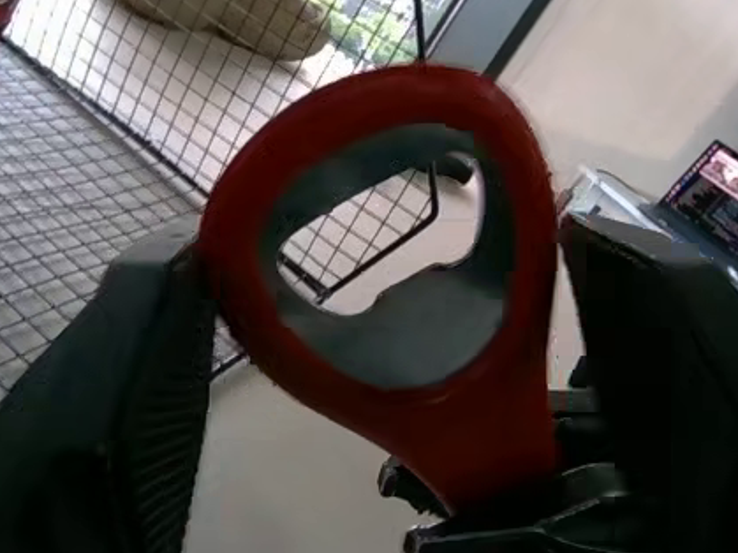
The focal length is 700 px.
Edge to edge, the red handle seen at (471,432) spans 1.6 in.
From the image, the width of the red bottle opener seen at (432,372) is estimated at 1.6 in.
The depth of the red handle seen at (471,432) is 3.6 in.
